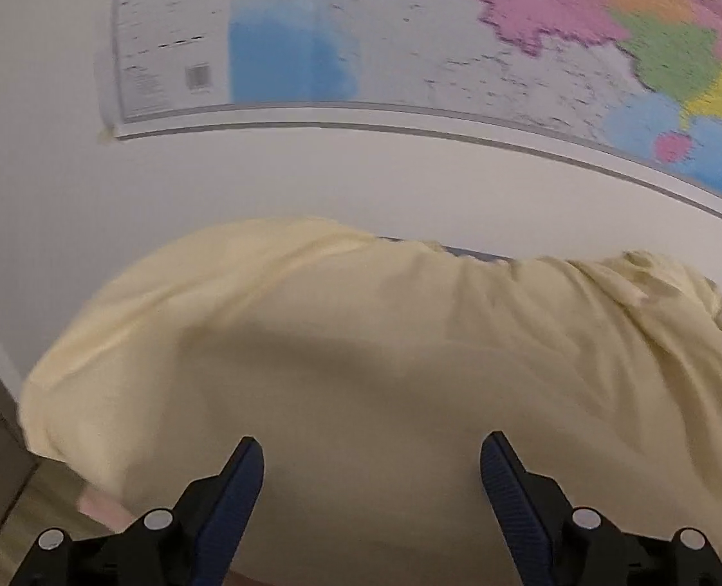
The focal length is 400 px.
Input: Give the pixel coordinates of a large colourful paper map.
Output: column 562, row 27
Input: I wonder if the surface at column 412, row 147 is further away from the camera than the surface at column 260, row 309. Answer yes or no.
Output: yes
